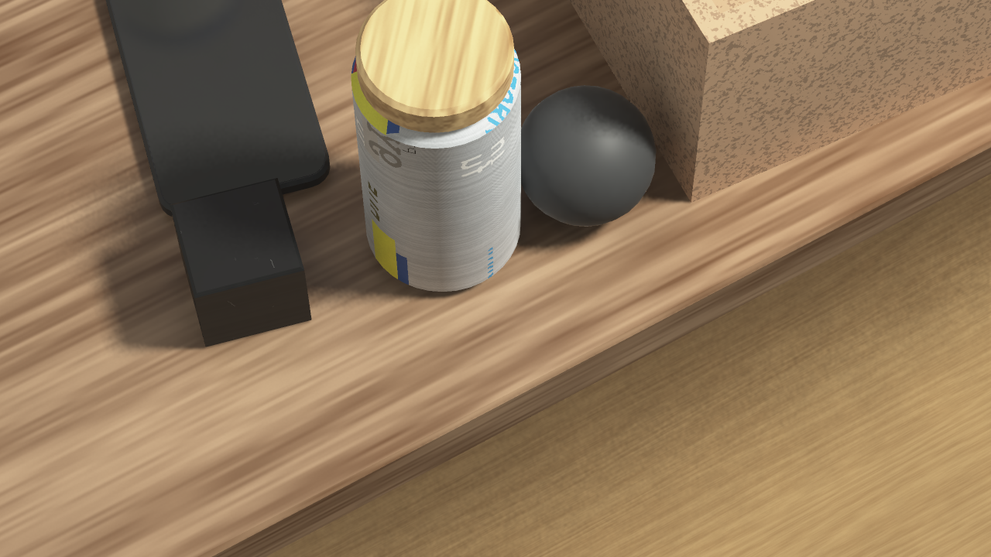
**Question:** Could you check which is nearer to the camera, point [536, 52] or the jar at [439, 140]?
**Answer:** the jar at [439, 140]

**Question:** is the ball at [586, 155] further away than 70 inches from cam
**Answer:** no

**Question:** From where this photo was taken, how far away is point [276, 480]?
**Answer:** 41.5 inches

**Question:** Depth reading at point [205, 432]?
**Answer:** 41.9 inches

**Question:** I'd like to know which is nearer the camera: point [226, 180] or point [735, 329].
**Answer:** point [226, 180]

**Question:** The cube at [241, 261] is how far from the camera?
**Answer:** 41.4 inches

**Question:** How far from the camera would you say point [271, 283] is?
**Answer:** 41.4 inches

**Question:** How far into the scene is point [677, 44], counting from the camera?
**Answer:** 41.2 inches

